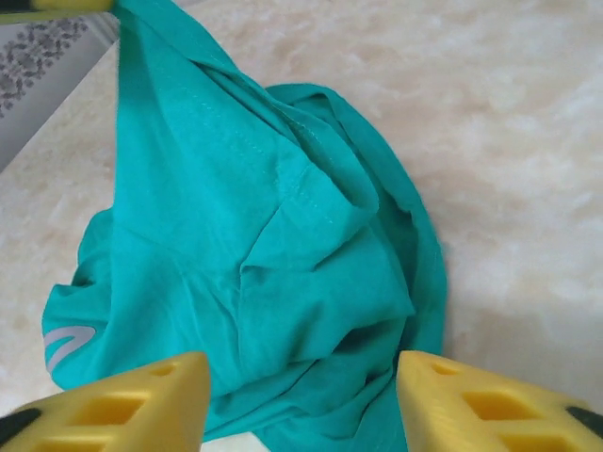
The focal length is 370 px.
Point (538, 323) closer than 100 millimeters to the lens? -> nope
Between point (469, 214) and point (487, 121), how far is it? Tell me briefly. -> 85 millimeters
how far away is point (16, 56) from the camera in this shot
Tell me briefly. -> Estimated at 677 millimeters.
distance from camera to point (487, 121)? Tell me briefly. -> It's roughly 274 millimeters from the lens.
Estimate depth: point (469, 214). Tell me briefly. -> Roughly 239 millimeters.
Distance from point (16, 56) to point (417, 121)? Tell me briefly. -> Roughly 761 millimeters.
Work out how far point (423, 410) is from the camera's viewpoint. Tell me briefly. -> About 75 millimeters.
